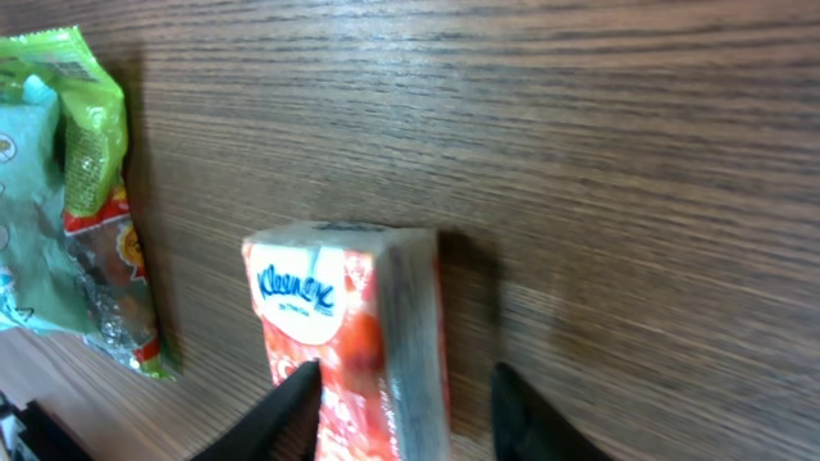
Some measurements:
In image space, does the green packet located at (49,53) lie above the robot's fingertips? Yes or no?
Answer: Yes.
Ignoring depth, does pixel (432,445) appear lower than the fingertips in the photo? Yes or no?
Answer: Yes.
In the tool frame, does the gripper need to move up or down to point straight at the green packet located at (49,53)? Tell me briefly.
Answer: Move up.
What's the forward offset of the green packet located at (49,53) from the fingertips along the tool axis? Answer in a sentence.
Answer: In the pointing direction, the distance still to close between the jaws and the green packet located at (49,53) is 10.1cm.
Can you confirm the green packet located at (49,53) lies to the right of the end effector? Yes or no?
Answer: No.
